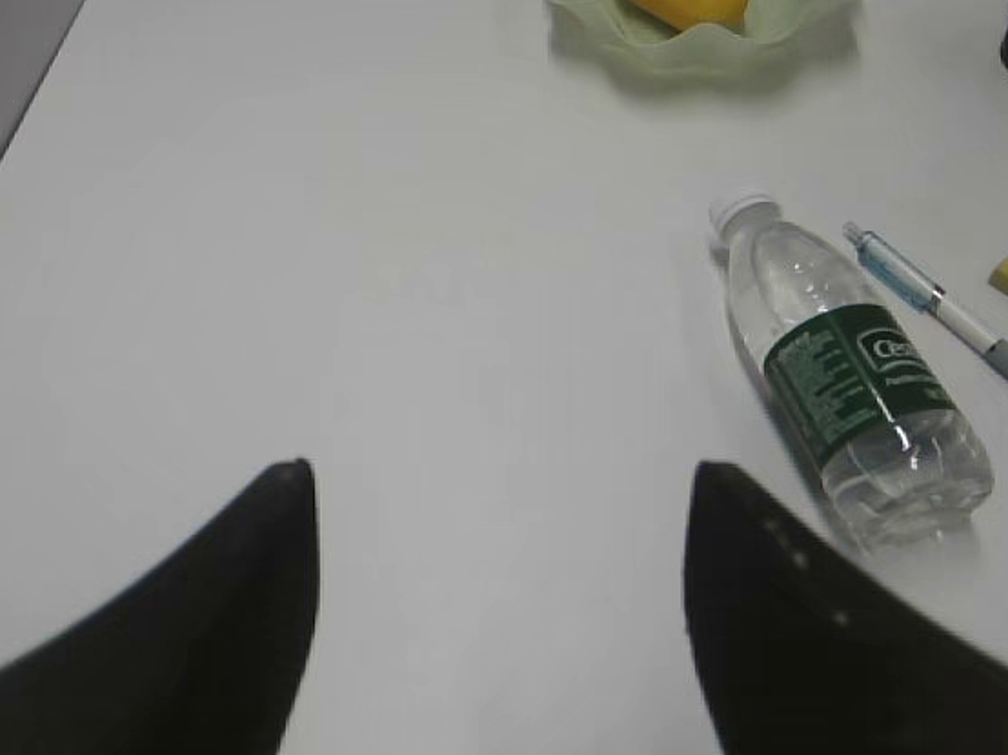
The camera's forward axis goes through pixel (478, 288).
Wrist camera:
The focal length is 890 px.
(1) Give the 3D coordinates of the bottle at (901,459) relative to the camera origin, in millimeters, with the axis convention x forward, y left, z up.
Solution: (335, -157, -64)
